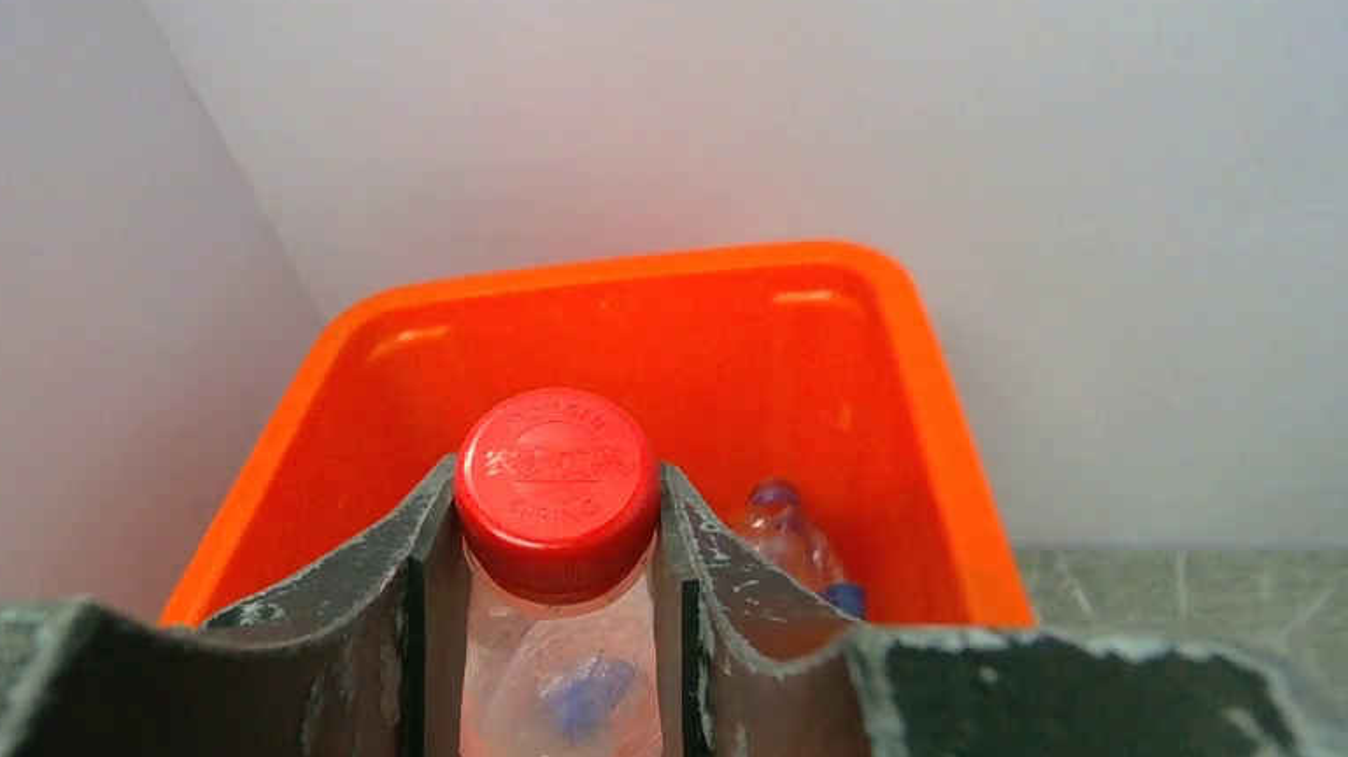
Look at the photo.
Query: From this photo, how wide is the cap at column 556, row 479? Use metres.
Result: 0.031
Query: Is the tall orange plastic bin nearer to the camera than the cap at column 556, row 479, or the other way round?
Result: cap
